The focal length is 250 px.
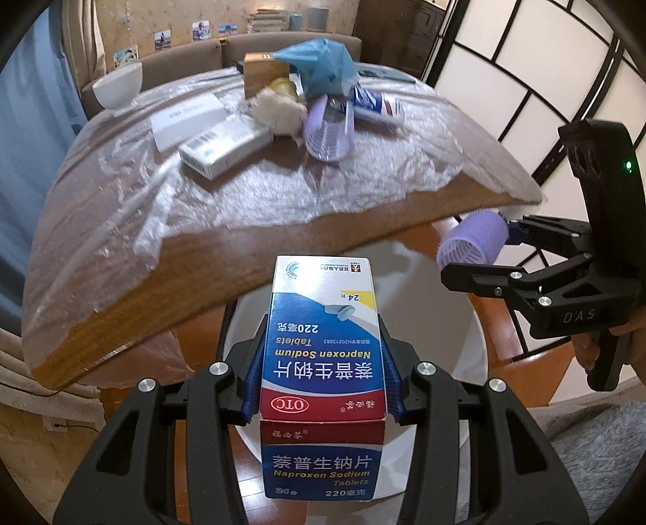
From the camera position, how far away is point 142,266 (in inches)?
5.32

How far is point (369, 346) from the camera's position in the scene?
9.1cm

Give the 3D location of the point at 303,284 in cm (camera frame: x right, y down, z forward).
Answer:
(-0.8, 0.9, 10.8)

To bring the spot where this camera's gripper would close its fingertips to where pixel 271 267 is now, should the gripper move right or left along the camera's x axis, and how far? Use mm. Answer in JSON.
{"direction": "left", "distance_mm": 30}

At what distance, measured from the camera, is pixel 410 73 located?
1.486m

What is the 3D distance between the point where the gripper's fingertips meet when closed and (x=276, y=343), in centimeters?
4.4

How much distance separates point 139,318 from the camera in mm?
120

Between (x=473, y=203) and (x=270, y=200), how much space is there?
0.198 metres

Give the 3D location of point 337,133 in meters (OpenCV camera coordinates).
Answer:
(0.014, -0.108, 0.186)

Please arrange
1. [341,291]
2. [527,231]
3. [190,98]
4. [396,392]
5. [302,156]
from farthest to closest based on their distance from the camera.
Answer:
[190,98]
[302,156]
[527,231]
[341,291]
[396,392]

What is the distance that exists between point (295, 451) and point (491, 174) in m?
0.349

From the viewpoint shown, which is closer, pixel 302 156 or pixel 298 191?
pixel 298 191

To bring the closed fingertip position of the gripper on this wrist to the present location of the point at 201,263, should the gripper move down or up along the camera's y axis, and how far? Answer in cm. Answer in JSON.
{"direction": "up", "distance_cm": 3.5}

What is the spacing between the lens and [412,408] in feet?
0.206

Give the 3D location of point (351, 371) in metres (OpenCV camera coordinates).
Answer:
(0.011, 0.039, 0.083)

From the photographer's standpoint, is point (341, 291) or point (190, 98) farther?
point (190, 98)

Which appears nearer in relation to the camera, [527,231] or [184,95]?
[527,231]

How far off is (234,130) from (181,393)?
206 mm

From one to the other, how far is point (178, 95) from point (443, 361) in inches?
20.54

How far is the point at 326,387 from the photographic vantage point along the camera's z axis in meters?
0.079

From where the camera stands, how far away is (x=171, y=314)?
0.412 feet

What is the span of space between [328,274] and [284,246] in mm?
56

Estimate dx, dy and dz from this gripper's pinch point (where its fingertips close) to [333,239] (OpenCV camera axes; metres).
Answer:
(0.009, -0.052, 0.036)

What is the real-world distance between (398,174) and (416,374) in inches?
7.43

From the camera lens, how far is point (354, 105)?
0.236 meters

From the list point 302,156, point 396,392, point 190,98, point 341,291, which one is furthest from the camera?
point 190,98

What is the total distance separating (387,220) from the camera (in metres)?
0.183
